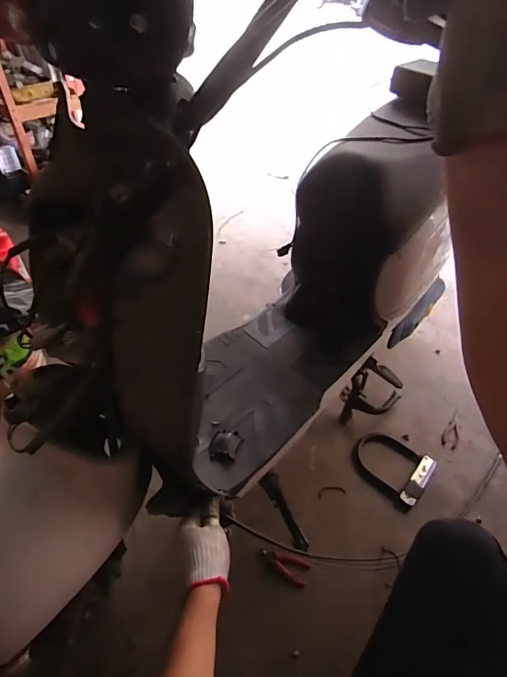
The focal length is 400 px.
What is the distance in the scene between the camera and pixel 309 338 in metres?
0.932

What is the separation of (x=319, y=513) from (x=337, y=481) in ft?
0.328

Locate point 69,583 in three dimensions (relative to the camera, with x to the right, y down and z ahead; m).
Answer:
(-0.234, 0.312, 0.504)

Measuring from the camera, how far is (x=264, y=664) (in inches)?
32.83

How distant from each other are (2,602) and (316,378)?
25.23 inches

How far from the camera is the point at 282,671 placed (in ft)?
2.680

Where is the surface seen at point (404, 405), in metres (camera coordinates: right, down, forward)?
(0.487, 0.217, 1.278)

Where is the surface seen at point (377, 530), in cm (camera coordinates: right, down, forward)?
(32.4, 50.0, 102.9)

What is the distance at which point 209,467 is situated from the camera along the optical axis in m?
0.740

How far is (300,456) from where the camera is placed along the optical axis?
115.4 centimetres

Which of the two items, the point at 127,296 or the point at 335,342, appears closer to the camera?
the point at 127,296

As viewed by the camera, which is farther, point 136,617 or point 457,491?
point 457,491

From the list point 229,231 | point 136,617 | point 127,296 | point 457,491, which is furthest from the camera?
point 229,231

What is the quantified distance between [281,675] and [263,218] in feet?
6.906

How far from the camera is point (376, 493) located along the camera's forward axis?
1103 millimetres

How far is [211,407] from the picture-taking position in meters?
0.833

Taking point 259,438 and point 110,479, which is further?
point 259,438

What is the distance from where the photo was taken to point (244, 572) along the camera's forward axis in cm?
94.7

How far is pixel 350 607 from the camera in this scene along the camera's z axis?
85.9cm

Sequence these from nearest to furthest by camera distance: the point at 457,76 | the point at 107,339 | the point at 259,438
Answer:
the point at 457,76
the point at 107,339
the point at 259,438

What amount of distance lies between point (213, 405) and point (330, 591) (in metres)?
0.497

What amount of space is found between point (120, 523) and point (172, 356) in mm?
303

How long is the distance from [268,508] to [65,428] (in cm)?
63.9
